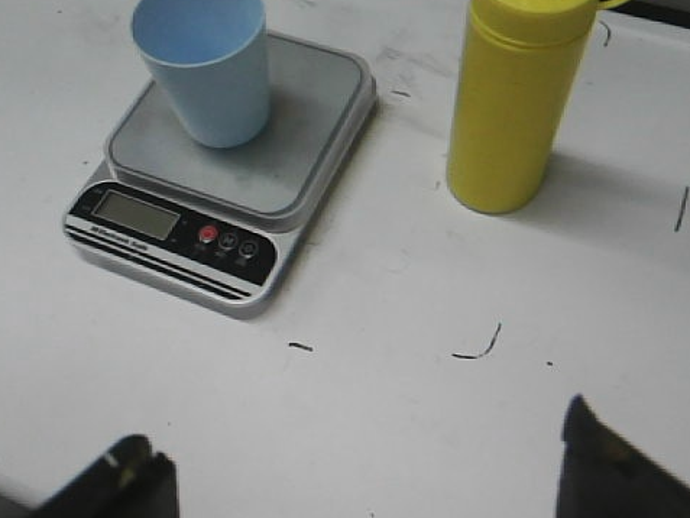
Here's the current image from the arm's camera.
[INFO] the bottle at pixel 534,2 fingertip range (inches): 11.0
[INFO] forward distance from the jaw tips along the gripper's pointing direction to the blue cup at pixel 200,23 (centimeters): 36.3
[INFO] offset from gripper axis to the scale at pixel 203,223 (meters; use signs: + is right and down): [-0.098, 0.051]
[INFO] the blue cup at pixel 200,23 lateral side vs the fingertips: left
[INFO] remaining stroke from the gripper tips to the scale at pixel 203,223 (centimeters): 33.9
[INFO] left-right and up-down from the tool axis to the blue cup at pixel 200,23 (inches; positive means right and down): [-3.8, -2.6]
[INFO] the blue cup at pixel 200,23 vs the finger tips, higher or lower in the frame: higher
